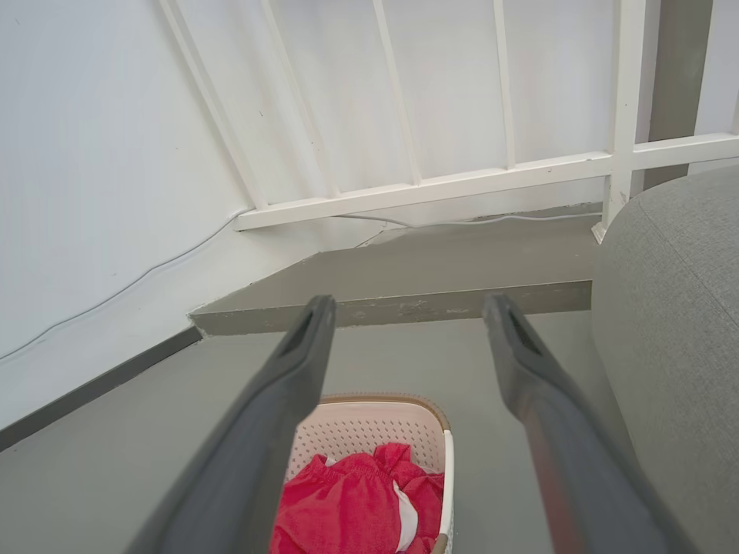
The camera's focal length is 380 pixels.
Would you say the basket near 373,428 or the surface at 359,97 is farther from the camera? surface at 359,97
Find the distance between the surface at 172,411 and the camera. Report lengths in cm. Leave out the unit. 82.3
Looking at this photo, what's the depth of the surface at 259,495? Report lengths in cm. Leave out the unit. 6.8
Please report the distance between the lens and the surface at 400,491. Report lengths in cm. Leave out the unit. 48.3
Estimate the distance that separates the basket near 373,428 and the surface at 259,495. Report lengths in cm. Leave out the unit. 50.0
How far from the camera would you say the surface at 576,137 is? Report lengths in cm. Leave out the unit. 87.8
